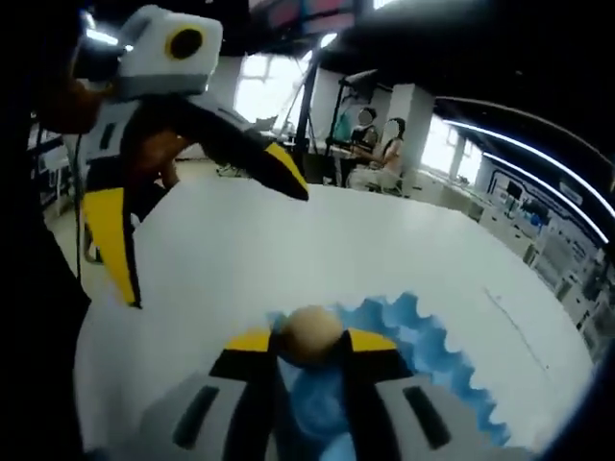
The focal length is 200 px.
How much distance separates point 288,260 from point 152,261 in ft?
0.55

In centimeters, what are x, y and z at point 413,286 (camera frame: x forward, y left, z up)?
(24.1, -13.9, -6.6)

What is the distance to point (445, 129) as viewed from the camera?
3894 millimetres

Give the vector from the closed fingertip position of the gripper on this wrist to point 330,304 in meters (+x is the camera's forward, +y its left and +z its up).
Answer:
(0.064, -0.008, -0.011)

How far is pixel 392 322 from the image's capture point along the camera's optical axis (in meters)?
0.15

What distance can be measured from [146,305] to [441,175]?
592.1 cm

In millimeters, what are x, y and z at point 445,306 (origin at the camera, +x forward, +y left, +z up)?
(213, -179, -91)

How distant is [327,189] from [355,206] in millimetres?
113

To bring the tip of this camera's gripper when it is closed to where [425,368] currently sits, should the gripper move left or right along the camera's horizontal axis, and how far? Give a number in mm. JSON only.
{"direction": "right", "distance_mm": 72}

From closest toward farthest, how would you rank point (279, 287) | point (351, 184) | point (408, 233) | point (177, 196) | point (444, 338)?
point (444, 338) → point (279, 287) → point (177, 196) → point (408, 233) → point (351, 184)

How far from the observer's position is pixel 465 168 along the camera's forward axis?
14.069 ft

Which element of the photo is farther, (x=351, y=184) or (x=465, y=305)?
(x=351, y=184)

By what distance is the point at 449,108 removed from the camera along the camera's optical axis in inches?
123.66

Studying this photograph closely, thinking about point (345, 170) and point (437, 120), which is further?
point (437, 120)

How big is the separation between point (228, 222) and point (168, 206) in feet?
0.43

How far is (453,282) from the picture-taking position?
10.39 inches

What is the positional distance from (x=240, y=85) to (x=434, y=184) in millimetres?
4000

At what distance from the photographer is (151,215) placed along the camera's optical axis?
254 millimetres

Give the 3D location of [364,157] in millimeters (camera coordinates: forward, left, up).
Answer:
(2103, -617, 907)

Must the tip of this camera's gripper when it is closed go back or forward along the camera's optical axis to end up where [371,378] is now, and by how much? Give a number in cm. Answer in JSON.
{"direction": "back", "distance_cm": 6.9}

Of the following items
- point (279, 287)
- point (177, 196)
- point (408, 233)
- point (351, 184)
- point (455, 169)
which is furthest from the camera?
point (455, 169)

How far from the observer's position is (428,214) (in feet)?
1.91

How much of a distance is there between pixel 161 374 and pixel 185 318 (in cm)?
5.7

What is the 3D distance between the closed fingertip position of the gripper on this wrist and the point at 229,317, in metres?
0.09

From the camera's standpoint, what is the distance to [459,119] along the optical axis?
3.39 meters

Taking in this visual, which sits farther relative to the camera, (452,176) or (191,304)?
(452,176)

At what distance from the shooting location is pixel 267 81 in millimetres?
3078
